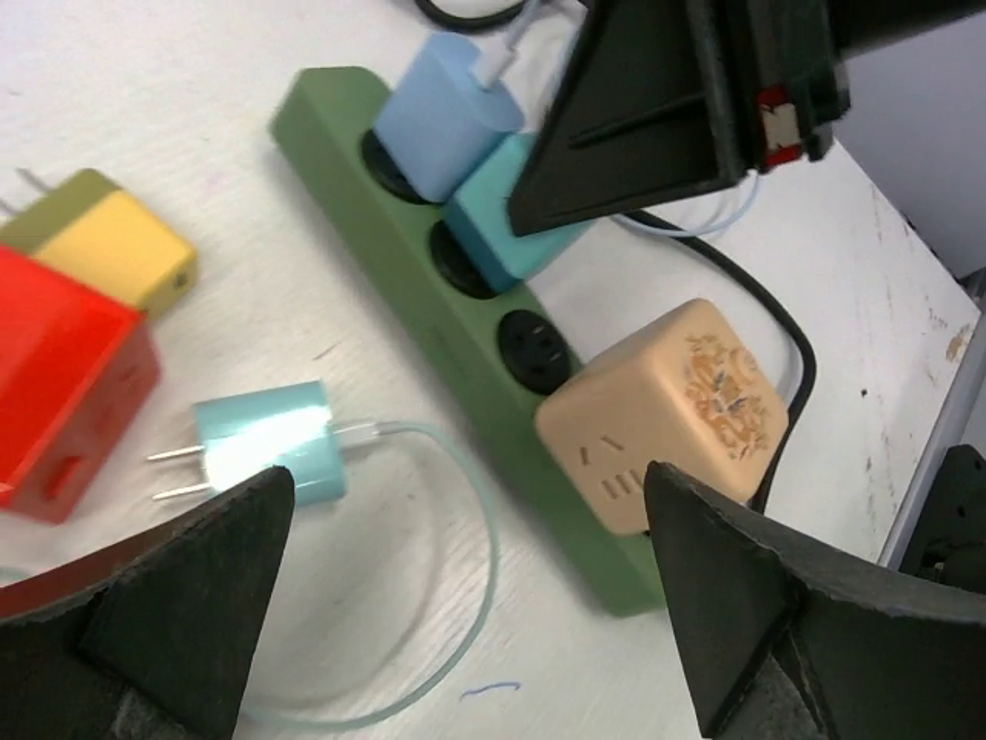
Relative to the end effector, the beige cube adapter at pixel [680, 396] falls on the right.
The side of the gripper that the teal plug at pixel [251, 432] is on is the left.
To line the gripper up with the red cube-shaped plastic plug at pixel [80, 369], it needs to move 100 mm to the left.
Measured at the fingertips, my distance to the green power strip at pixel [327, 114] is 152 mm.
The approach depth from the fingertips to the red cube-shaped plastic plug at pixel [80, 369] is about 23 mm.
